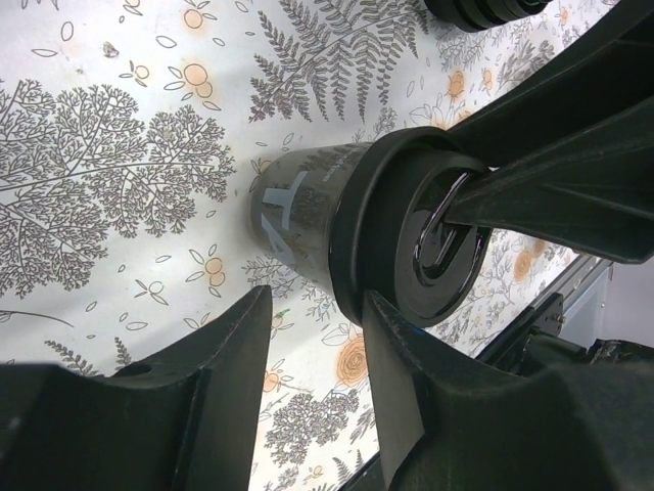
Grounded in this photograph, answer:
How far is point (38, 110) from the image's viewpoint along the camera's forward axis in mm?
156

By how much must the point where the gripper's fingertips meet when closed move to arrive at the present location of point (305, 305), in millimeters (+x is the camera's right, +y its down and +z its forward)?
(-8, 19, 115)

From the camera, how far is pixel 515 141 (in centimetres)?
17.1

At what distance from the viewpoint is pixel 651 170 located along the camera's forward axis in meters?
0.137

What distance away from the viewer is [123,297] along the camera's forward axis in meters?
0.191

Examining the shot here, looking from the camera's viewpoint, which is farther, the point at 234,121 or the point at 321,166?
the point at 234,121

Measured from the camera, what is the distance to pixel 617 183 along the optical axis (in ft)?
0.464

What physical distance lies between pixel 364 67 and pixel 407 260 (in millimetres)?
159

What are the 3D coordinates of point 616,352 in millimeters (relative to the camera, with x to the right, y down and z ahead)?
(314, 109, 417)

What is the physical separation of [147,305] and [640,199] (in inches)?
8.41

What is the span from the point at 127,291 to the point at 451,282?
15.0 cm

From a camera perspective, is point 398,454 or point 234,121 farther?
point 234,121

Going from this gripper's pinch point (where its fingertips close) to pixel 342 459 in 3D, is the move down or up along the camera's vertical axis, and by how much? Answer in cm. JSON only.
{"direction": "down", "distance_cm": 15.4}

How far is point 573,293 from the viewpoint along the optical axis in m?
0.588

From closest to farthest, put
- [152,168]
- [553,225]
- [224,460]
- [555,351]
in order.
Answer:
[224,460] → [553,225] → [152,168] → [555,351]

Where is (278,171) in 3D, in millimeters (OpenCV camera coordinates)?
(-20, -39, 203)

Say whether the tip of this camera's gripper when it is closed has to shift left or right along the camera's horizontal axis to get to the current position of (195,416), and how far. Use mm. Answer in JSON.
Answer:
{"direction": "left", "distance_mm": 17}

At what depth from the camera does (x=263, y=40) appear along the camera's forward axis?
20.7 cm

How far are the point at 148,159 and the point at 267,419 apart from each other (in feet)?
0.591

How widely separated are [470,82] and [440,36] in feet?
0.171

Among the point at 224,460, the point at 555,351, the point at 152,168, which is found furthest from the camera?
the point at 555,351

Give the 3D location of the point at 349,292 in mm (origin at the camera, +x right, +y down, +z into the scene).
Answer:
(11, 15, 144)

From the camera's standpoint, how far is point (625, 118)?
0.421 feet

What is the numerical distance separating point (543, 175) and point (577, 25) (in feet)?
1.296

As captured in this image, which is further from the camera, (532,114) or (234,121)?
(234,121)

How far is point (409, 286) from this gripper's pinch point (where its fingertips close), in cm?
3.6

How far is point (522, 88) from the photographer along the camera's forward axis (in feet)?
0.518
